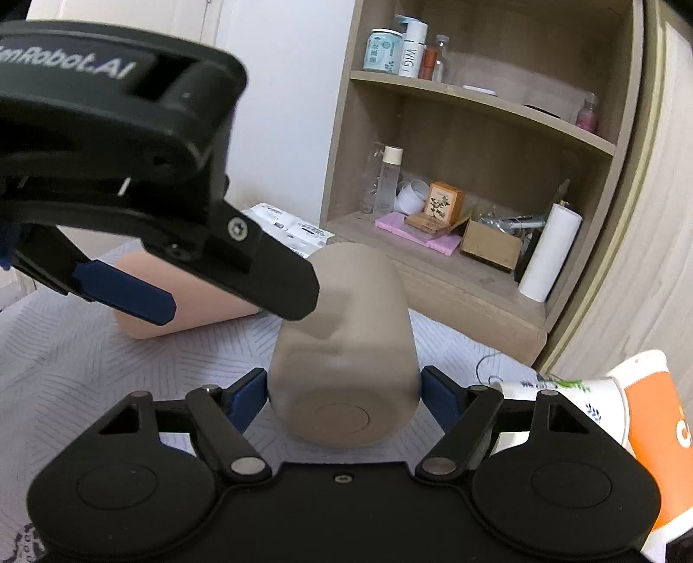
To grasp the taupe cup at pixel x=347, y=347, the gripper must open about 0.056 m.
